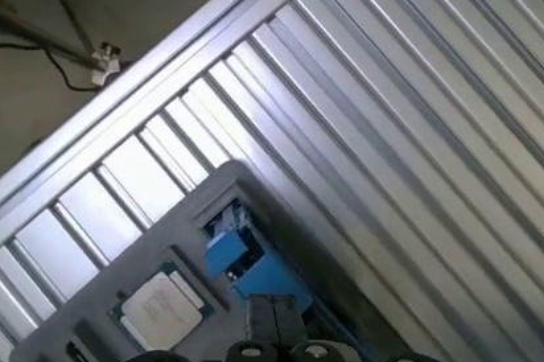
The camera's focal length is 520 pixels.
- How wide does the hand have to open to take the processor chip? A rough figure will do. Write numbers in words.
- five centimetres
